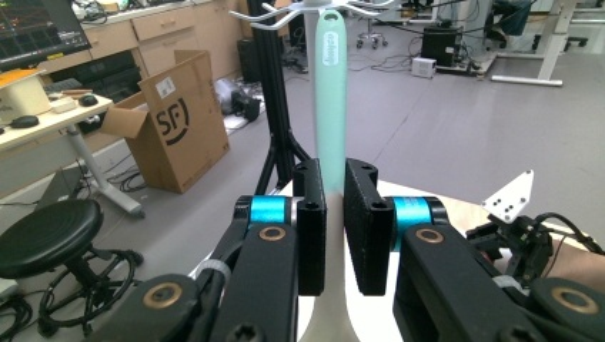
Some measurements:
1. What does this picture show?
A black robotic gripper with blue accents is at a pale green, rounded handle in a lab-like room with a cardboard box, a black stool and desks in the background.
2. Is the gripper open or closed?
Mostly closed, with a narrow gap
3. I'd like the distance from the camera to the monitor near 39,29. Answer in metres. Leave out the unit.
1.35
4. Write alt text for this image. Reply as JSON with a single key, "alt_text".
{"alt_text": "Two black gripper jaws on either side of a mint green handle, with a cardboard box and a round black stool on the grey floor behind."}
